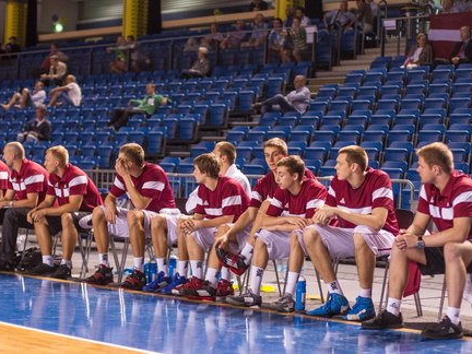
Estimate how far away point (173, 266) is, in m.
8.117
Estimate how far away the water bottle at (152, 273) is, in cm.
778.9
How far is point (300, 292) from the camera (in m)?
6.473
